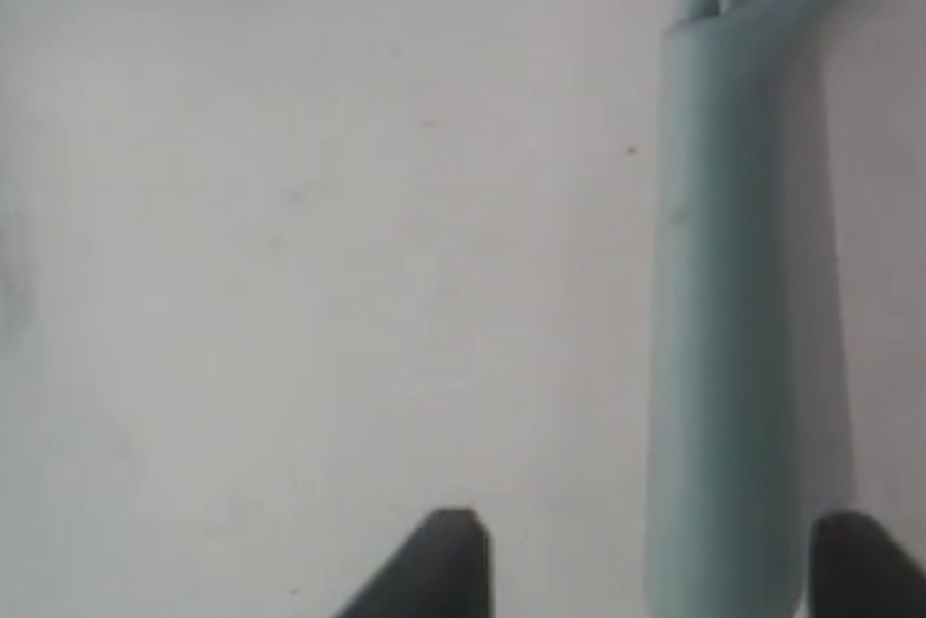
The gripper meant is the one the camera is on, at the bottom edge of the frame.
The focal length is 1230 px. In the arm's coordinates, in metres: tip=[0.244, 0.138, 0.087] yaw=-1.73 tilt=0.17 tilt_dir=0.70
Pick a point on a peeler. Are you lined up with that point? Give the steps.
Peeler: at (727, 526)
Going straight down, the gripper lands at: (688, 400)
Offset right in the picture ≈ 0.006 m
Offset up in the picture ≈ -0.018 m
Picture right, in the arm's axes = (cos(yaw), sin(yaw)) = (cos(-1.73), sin(-1.73)) = (-0.159, -0.987)
Picture up, in the arm's axes = (-sin(yaw), cos(yaw)) = (0.987, -0.159)
Move = offset right × picture right + offset up × picture up = 0.006 × (-0.159, -0.987) + (-0.018) × (0.987, -0.159) = (-0.019, -0.003) m
New position = tip + move = (0.244, 0.138) + (-0.019, -0.003) = (0.225, 0.135) m
Length of the move = √((-0.019)² + (-0.003)²) = 0.019 m
Lined up (within 0.02 m)? 0.019 < 0.02, so yes
